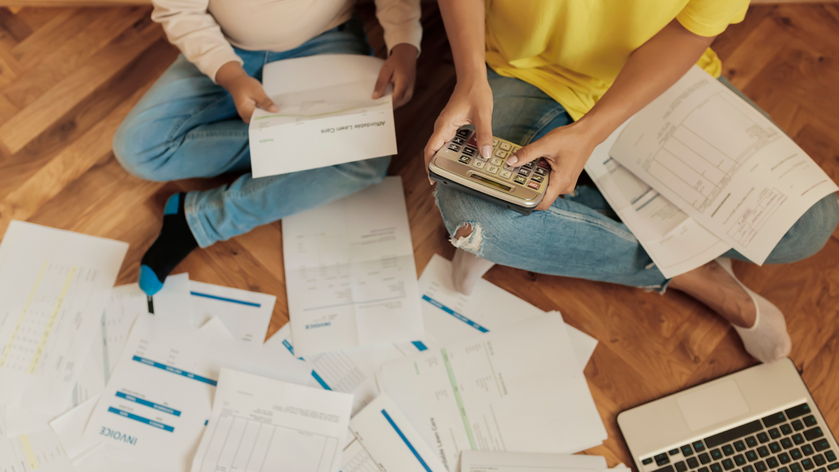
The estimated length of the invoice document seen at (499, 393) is 323mm.
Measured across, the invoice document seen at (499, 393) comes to 184mm.
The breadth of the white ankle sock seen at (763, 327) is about 73mm.
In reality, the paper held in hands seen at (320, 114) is 204mm wide.
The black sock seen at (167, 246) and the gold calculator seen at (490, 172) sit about 558mm from each other.
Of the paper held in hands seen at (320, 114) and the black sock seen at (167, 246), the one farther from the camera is the black sock.
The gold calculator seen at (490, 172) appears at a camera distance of 704mm.
